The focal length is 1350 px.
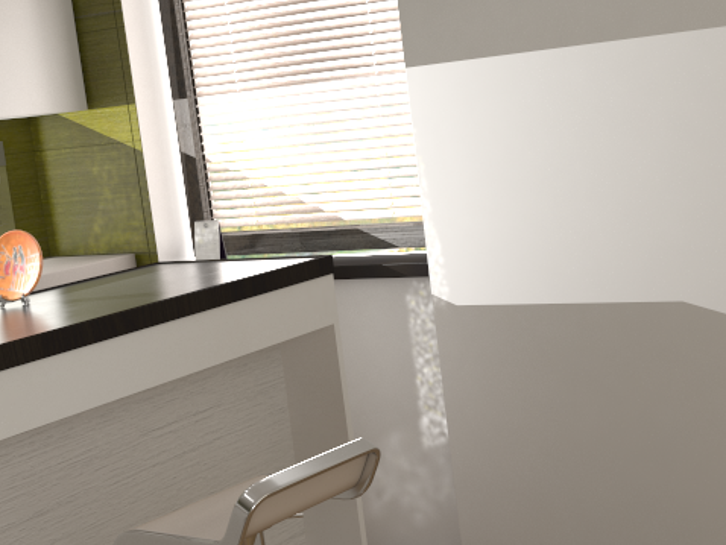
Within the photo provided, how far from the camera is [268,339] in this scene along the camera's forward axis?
3.63m

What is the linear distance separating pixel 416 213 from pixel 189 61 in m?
1.11

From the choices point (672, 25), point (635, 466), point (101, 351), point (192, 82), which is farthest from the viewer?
point (192, 82)

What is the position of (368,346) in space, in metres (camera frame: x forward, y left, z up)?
(4.63, -0.02, -0.25)

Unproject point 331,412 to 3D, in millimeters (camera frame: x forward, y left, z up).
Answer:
(3925, 87, -403)

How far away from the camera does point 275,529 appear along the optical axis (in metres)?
3.95

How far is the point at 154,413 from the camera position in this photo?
11.7 ft

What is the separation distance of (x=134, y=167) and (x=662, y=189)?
213cm

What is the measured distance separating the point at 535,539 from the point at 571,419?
434mm

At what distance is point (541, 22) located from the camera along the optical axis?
12.9 ft

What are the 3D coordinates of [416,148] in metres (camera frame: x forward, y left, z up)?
(4.24, -0.17, 0.39)

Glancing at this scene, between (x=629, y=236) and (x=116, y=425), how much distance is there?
153cm

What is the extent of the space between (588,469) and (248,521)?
1.75 metres

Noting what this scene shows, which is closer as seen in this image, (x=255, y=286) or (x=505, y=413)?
(x=255, y=286)

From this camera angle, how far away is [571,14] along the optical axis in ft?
12.7

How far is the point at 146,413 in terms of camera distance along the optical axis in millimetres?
3546

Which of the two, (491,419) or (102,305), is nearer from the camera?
(102,305)

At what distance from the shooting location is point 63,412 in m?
3.05

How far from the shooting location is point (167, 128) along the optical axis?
516 cm

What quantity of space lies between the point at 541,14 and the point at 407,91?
77 centimetres

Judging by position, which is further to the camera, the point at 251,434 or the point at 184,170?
the point at 184,170

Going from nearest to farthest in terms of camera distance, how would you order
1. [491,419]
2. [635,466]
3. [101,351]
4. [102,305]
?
[101,351], [102,305], [635,466], [491,419]

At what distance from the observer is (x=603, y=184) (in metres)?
3.90
